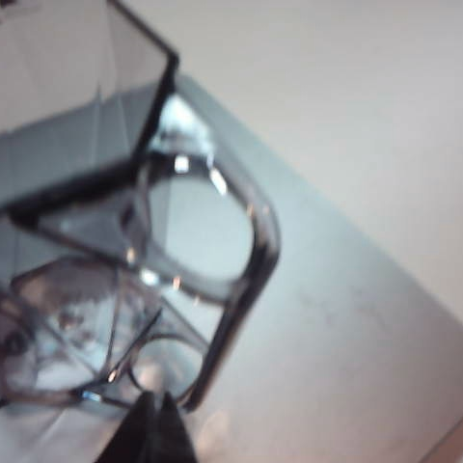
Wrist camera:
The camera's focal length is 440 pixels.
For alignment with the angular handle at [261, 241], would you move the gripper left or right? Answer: Right
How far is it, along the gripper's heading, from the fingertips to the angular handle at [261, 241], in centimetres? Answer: 10.7 centimetres
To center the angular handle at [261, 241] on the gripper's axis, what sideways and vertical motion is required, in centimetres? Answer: Right 3.6 centimetres, down 2.0 centimetres
